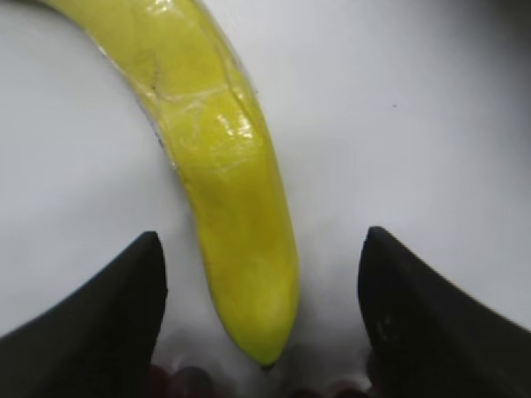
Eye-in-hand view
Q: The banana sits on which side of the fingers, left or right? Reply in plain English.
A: Left, no doubt.
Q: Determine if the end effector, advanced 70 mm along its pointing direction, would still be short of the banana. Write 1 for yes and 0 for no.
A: 0
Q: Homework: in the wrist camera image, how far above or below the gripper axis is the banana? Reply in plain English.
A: Move 60 mm up.
